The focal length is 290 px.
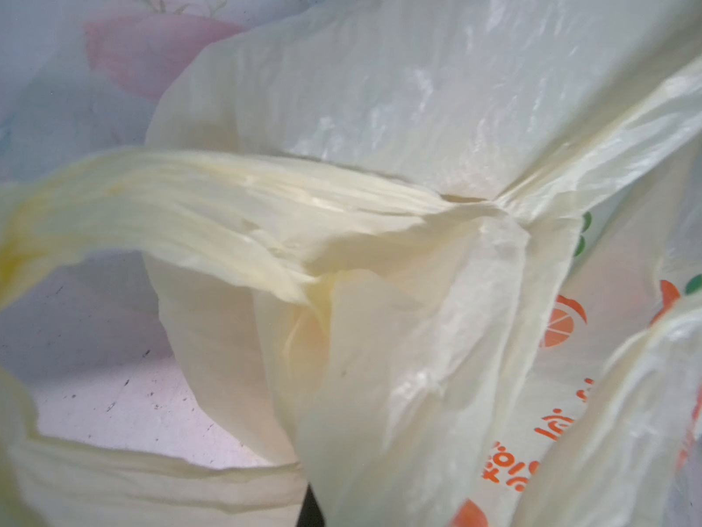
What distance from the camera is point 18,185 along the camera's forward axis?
0.152m

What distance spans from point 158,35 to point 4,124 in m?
0.102

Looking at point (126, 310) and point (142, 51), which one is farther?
point (142, 51)

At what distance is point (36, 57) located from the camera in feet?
0.556

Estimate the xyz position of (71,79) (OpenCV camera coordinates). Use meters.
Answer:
(-0.168, -0.103, 0.174)

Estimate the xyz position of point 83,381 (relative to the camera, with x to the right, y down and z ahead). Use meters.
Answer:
(-0.146, 0.060, 0.148)

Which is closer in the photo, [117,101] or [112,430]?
[112,430]

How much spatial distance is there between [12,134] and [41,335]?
10.7 cm

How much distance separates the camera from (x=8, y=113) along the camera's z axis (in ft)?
0.522

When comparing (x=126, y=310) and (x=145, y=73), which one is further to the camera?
(x=145, y=73)

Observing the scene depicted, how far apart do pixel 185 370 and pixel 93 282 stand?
69 millimetres

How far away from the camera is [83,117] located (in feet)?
0.565

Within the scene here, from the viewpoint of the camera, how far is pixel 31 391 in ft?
0.455

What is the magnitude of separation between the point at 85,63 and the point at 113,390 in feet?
0.604

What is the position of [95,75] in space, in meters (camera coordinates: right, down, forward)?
(-0.157, -0.108, 0.179)

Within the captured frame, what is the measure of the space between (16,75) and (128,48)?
6.1cm

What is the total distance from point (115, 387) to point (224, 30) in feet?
0.753

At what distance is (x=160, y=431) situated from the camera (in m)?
0.156

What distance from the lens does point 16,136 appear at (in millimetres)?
158

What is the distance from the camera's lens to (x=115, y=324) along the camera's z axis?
0.158 meters

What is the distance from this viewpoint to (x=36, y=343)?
143 millimetres
